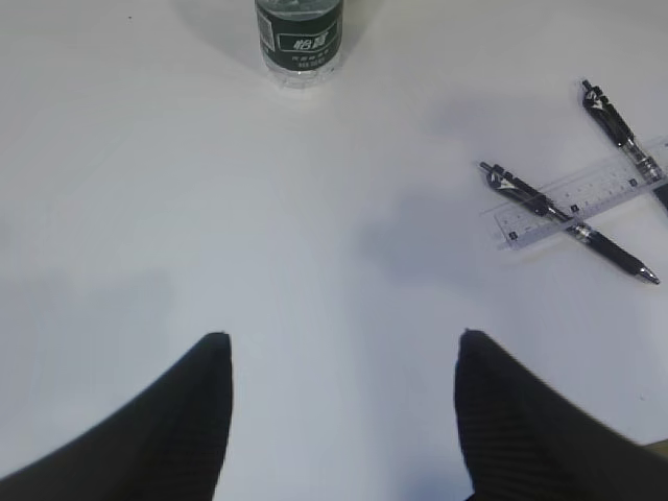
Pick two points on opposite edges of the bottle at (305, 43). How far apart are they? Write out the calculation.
Real size ≈ 5.4 cm
Opposite edges: (261, 43), (339, 43)
Size in pixels = 339 - 261 = 78 px
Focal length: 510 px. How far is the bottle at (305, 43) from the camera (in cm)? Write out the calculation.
Depth = focal length · real size / size in pixels = 510 · 5.4 / 78 = 35.3 cm
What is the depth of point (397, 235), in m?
0.368
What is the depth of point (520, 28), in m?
0.420
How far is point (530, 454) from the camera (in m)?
0.080
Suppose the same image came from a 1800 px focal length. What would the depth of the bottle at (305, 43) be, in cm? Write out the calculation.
Depth = focal length · real size / size in pixels = 1800 · 5.4 / 78 = 124.6 cm
